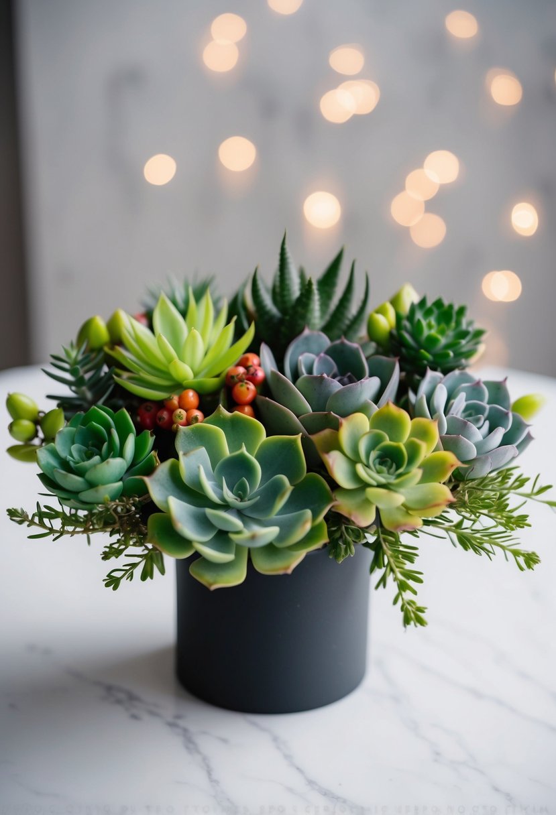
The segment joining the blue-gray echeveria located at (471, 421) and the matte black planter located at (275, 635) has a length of 183 mm.
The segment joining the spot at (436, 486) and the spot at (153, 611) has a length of 311 mm.
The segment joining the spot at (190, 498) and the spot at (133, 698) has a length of 187 mm.
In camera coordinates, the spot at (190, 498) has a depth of 699 mm.
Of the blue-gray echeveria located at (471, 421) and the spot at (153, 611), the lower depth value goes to the blue-gray echeveria located at (471, 421).
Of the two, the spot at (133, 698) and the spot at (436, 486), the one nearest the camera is the spot at (436, 486).
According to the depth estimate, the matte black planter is 779 mm from the camera.
